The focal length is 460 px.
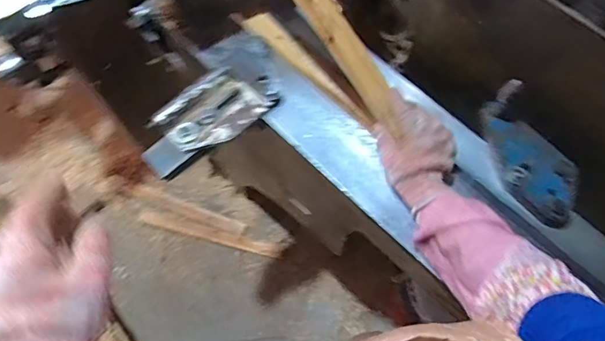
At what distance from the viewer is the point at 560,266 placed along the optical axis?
1.536 feet

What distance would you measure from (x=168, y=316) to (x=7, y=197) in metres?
0.581

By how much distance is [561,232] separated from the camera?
1.969ft

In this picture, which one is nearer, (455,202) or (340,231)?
(455,202)

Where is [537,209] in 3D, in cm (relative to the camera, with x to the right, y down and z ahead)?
(31.4, 5.2, 61.2)

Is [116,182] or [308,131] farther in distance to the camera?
[116,182]

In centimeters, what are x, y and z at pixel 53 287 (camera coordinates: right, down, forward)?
(-17.7, 8.3, 32.6)

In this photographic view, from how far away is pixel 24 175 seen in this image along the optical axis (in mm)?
1533

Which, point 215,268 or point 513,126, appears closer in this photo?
point 513,126

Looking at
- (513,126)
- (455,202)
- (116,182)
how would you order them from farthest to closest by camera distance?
(116,182) → (513,126) → (455,202)

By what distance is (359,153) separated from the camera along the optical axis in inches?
27.47

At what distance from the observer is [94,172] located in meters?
1.521

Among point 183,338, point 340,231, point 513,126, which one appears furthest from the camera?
point 183,338

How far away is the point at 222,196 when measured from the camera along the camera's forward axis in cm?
150.0

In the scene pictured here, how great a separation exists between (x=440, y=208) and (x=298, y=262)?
34.85 inches

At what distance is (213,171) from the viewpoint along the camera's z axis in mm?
1528

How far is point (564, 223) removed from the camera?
59.9cm

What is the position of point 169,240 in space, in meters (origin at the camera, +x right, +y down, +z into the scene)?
(-0.417, 0.221, 1.445)

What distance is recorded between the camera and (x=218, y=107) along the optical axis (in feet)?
2.390

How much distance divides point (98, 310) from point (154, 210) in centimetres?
117.0

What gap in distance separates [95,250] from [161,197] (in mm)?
1198

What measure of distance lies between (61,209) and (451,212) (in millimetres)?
430

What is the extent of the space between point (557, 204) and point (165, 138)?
566mm
